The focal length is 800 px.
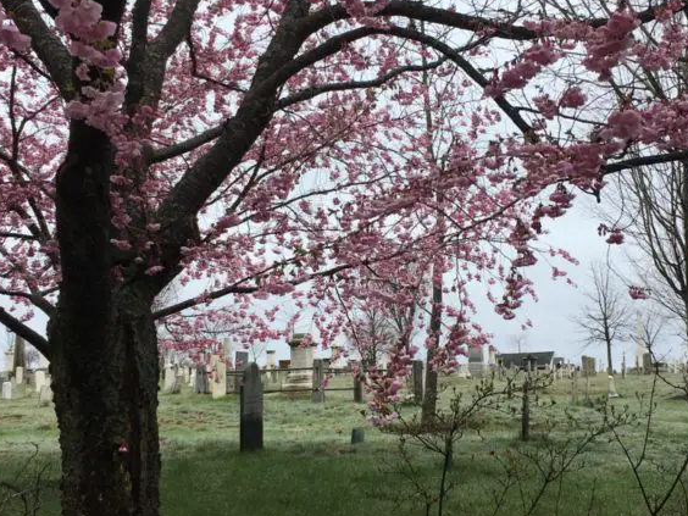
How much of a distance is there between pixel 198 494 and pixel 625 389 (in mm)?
17848

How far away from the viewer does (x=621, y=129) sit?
14.0 ft

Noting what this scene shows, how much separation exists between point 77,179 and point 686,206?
1985cm

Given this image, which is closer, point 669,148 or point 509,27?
point 509,27

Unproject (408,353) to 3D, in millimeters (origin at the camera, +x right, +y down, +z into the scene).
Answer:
(805, 1184, 9988)

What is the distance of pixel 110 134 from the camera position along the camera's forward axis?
410 cm

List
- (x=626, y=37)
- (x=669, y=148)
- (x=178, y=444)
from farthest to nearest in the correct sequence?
(x=178, y=444), (x=669, y=148), (x=626, y=37)

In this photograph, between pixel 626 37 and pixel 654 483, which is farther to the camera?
pixel 654 483

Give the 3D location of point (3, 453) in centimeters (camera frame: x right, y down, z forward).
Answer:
(-503, 289, 1225)

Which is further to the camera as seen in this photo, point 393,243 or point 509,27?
point 393,243

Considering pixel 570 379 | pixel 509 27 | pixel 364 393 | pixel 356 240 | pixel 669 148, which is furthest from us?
pixel 570 379

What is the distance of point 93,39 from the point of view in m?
3.34

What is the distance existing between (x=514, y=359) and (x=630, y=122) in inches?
1015

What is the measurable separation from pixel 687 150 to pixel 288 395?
17323 millimetres

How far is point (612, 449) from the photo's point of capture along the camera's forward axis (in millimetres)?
12227

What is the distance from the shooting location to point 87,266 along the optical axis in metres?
4.40

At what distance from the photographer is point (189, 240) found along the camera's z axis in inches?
212

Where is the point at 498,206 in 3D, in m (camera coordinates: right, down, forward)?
(1.86, -0.62, 9.58)

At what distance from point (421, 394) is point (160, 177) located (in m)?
9.04

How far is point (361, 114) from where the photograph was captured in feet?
31.6

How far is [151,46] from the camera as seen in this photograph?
6203 millimetres

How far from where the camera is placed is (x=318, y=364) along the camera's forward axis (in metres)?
21.6

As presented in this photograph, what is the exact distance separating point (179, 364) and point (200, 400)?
17.6 feet
